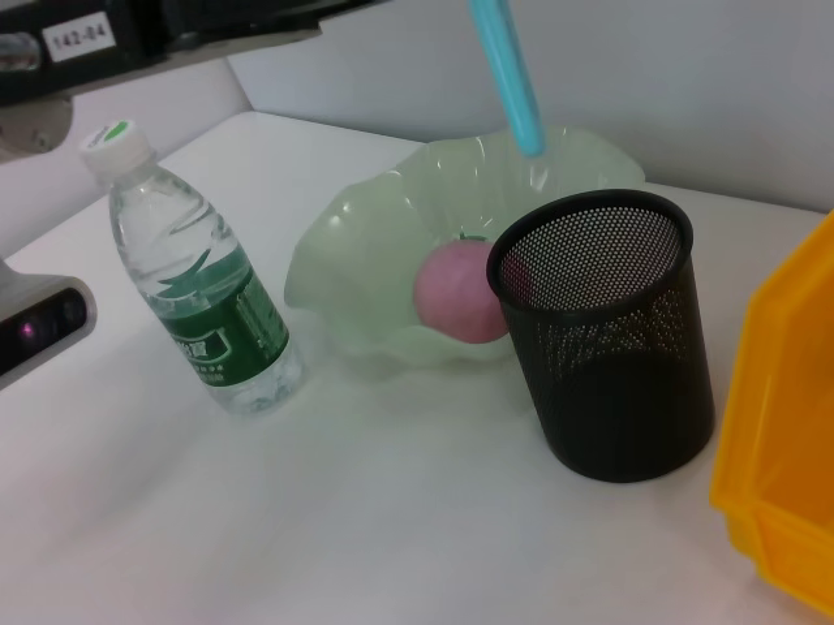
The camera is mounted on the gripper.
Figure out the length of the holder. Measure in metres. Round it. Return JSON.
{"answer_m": 0.13}

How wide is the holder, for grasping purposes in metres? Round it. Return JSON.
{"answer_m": 0.08}

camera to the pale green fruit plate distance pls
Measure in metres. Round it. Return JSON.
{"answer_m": 0.52}

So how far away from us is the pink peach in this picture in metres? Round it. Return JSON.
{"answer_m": 0.42}

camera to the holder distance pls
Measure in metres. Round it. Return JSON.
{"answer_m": 0.30}

